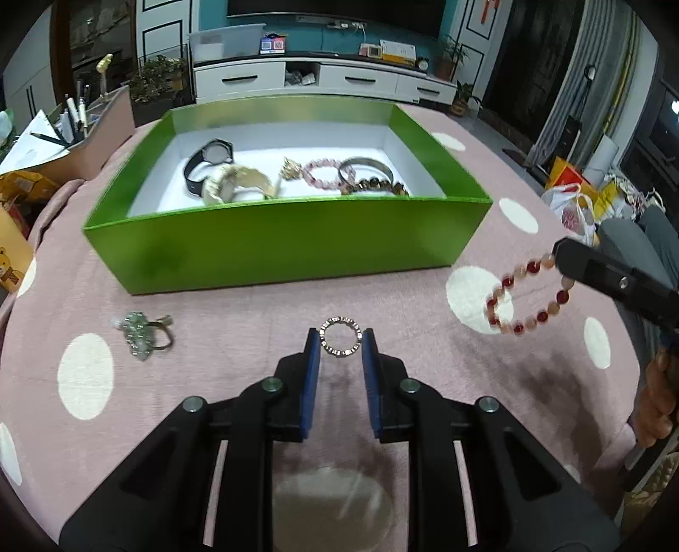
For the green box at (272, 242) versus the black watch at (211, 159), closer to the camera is the green box.
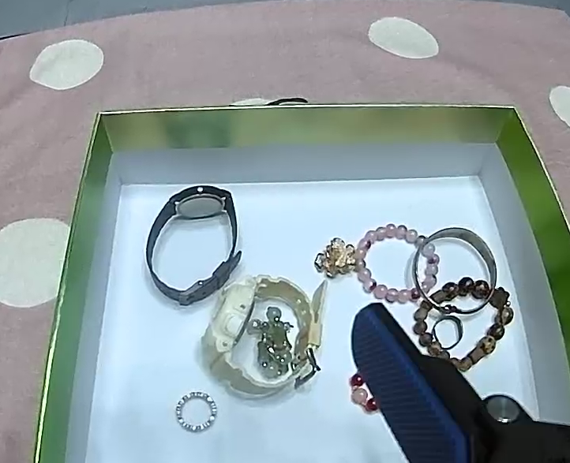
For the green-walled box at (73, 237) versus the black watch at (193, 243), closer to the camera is the green-walled box.
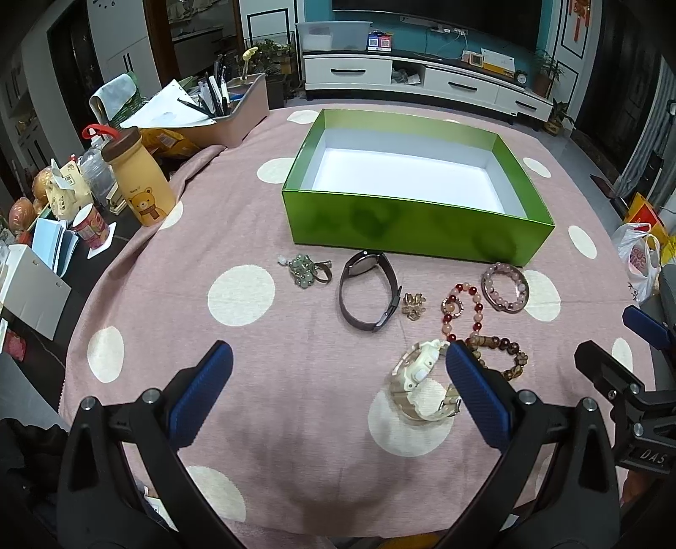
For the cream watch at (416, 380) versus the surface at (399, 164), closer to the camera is the cream watch at (416, 380).
